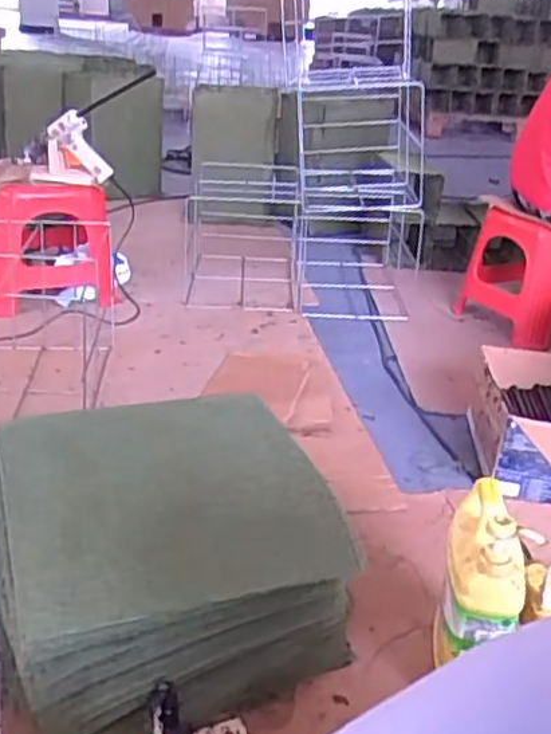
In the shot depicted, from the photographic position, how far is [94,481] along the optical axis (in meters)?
0.849

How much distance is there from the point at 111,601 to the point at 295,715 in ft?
0.859

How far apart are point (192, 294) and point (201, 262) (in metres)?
0.177

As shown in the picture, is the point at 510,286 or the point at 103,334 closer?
the point at 103,334

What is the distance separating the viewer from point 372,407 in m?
1.478

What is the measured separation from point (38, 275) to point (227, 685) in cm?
111.3

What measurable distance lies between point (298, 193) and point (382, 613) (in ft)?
4.137

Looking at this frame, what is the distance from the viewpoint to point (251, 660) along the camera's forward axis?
0.876 meters

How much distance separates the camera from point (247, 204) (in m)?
1.983

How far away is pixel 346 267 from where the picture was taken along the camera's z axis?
214.2cm

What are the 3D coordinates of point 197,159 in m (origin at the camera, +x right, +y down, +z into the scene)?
(-0.274, -0.731, 2.761)

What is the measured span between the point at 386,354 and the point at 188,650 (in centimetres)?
100.9

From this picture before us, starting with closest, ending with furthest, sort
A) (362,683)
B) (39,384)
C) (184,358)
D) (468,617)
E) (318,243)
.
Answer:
(468,617) < (362,683) < (39,384) < (184,358) < (318,243)

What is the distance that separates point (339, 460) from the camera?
4.263 feet

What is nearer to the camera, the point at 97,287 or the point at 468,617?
the point at 468,617

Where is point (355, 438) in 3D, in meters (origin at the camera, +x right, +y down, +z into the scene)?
(0.138, 0.121, 1.374)

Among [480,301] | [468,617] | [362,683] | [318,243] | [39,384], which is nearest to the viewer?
[468,617]

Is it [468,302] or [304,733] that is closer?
[304,733]

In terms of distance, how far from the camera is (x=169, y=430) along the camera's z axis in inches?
37.21

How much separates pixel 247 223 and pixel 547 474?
4.087 feet

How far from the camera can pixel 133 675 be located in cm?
77.4

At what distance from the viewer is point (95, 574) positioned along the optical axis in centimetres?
74.3

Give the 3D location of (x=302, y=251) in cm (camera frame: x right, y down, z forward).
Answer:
(7.2, -31.1, 212.6)
